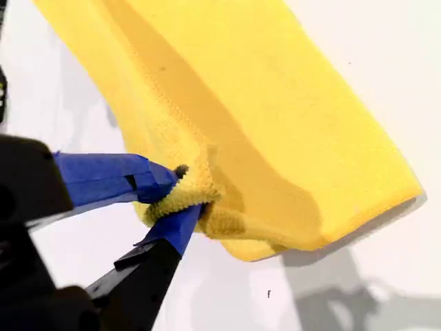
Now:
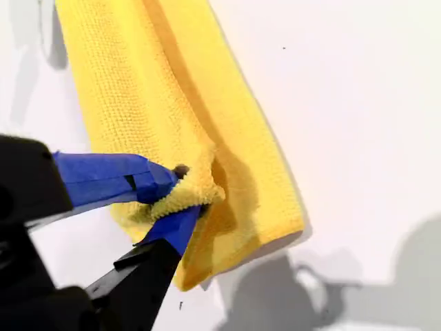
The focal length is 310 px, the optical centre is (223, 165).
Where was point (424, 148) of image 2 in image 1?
out of view
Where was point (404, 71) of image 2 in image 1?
out of view
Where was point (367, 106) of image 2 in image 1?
out of view
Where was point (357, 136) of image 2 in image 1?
out of view
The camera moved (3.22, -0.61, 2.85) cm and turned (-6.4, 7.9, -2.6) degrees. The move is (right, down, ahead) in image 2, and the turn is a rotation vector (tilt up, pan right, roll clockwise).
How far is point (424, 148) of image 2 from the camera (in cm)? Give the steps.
Same point in image 1: out of view, so can't triangulate
Estimated depth ≈ 12.0 cm
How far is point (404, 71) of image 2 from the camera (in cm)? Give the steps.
Same point in image 1: out of view, so can't triangulate
Estimated depth ≈ 12.2 cm
